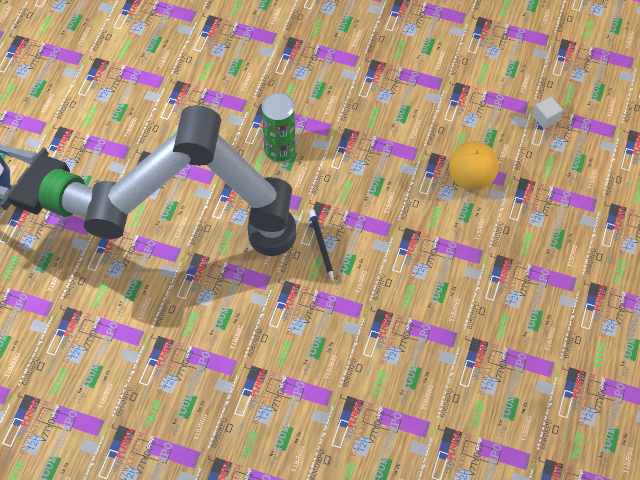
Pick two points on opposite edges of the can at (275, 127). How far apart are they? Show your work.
True size ≈ 5.1 cm
Edge pixels: (263, 127), (294, 127)
Size in the image = 294 - 263 = 31 px
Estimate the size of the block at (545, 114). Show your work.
True size ≈ 4.5 cm
Edge pixels: (537, 121), (558, 104)
Size in the image = sqrt((558 - 537)^2 + (121 - 104)^2) = 27 px
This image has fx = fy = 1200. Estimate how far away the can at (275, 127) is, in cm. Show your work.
Distance = focal length * true size / size in the image = 1200 * 5.1 / 31 = 197.4 cm
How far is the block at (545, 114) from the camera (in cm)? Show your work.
Distance = focal length * true size / size in the image = 1200 * 4.5 / 27 = 200.0 cm
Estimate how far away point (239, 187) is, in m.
1.808
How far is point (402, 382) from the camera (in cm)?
185.2
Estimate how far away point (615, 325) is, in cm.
190.2
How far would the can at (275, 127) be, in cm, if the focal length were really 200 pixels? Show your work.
Distance = focal length * true size / size in the image = 200 * 5.1 / 31 = 32.9 cm
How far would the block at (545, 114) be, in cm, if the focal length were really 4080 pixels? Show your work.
Distance = focal length * true size / size in the image = 4080 * 4.5 / 27 = 680.0 cm
